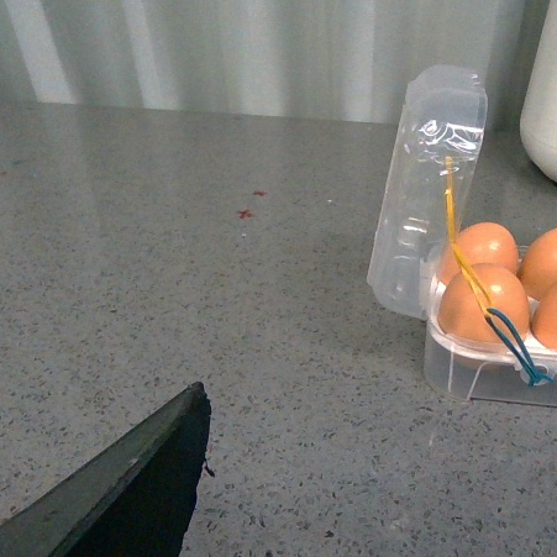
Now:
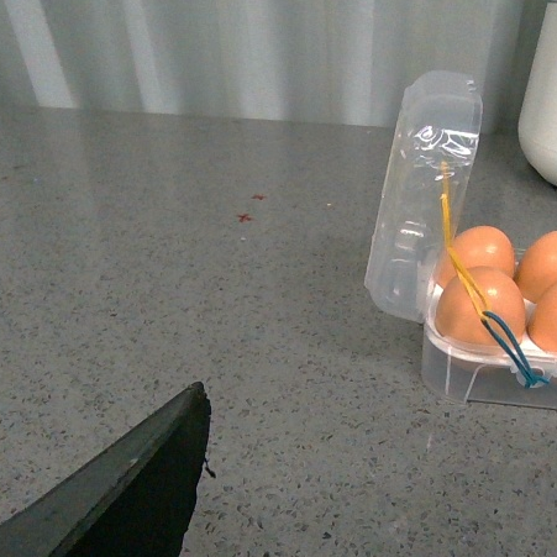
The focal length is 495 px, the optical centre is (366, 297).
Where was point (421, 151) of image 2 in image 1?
[425, 145]
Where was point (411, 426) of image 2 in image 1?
[414, 424]
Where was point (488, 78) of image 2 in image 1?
[489, 75]
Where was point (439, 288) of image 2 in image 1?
[442, 285]
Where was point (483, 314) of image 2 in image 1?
[487, 311]
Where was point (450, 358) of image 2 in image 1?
[453, 356]
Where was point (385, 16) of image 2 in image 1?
[387, 12]
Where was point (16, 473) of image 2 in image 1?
[16, 470]
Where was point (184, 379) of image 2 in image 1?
[185, 376]
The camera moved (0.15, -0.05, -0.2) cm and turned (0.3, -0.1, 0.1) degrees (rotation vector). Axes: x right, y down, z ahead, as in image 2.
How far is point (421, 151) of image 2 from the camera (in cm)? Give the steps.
Match in image 1: (425, 145)
Lens distortion: small
Without the rotation = (425, 145) rotated by (-0.3, 0.1, -0.1) degrees = (426, 148)
Shift in x = 426 − 421 = 5 px, too small to triangulate
Depth ≈ 19.9 cm
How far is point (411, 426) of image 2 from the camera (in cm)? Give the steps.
Match in image 1: (414, 424)
Lens distortion: small
Without the rotation = (414, 424) rotated by (-0.3, 0.1, -0.1) degrees = (415, 427)
Shift in x = 415 − 411 = 4 px, too small to triangulate
Depth ≈ 22.2 cm
